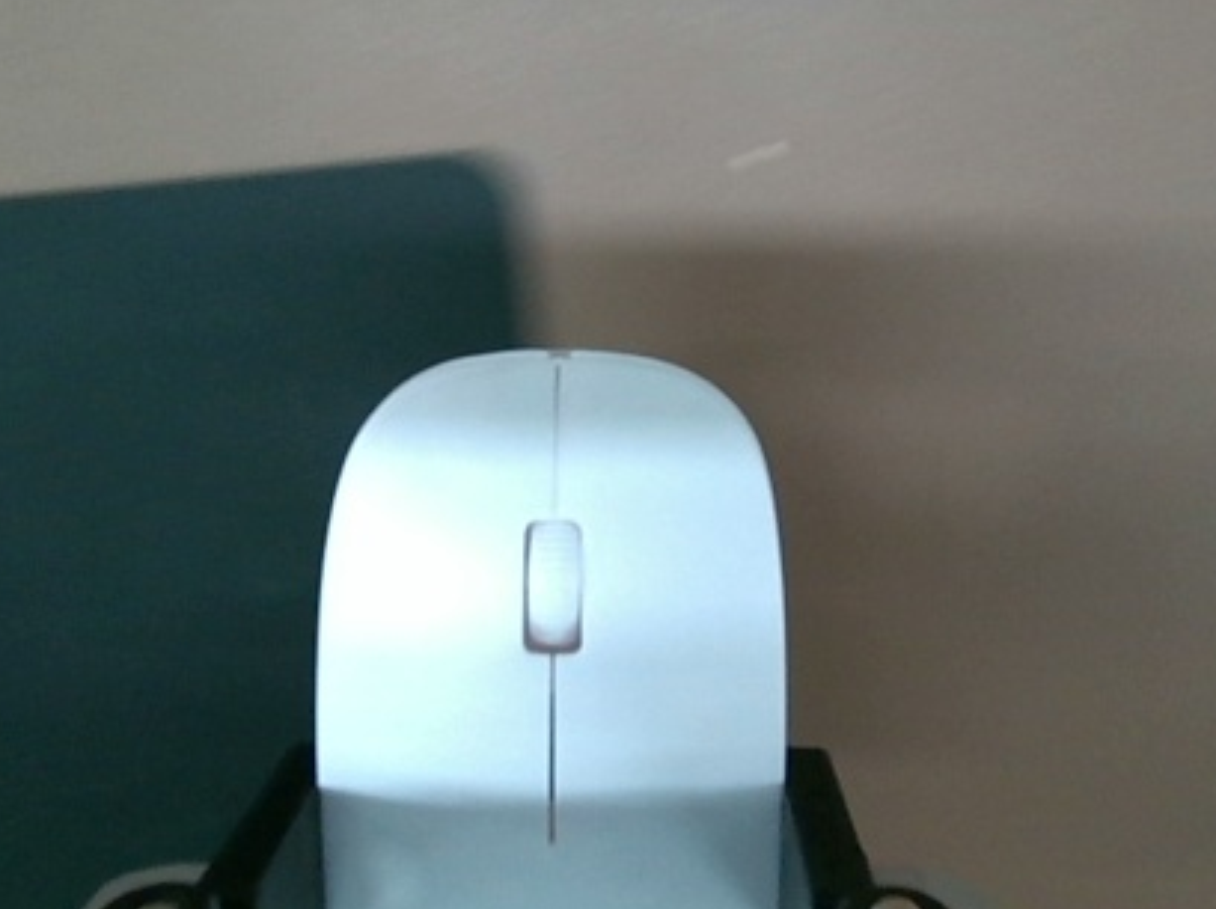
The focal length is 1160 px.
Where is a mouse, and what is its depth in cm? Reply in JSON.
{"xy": [548, 652], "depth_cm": 14.0}
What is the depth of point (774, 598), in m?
0.143
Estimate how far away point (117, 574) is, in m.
0.253
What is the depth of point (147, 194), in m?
0.237
